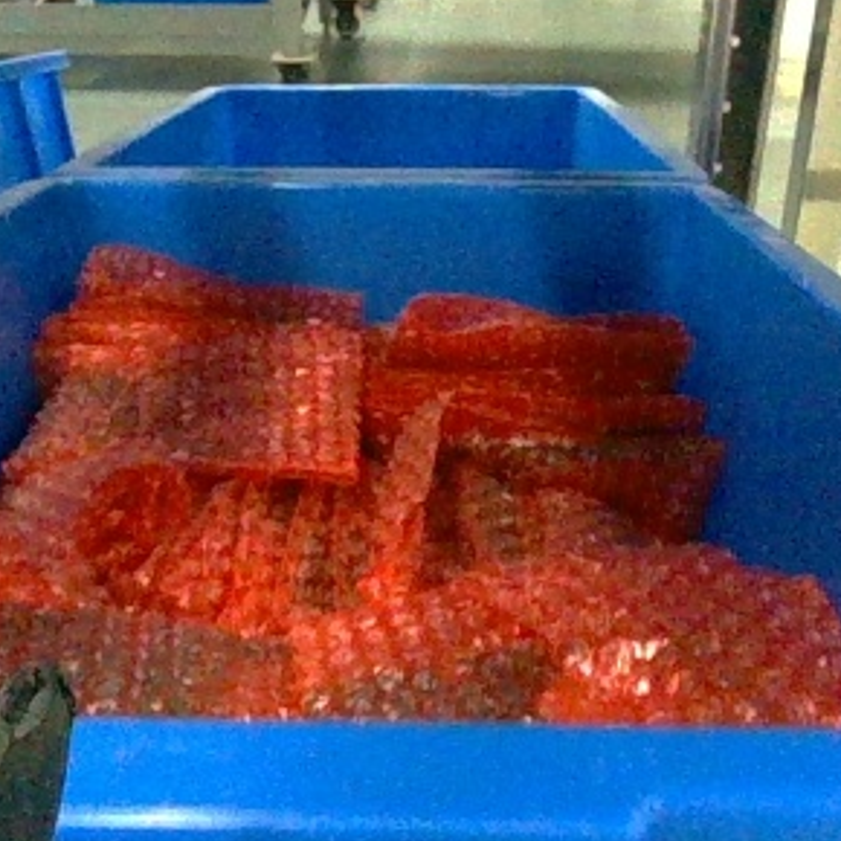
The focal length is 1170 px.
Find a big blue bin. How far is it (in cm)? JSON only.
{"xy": [230, 129], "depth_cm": 100.8}
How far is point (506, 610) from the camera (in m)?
0.333
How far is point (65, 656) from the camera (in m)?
0.303
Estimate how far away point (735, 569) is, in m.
0.352
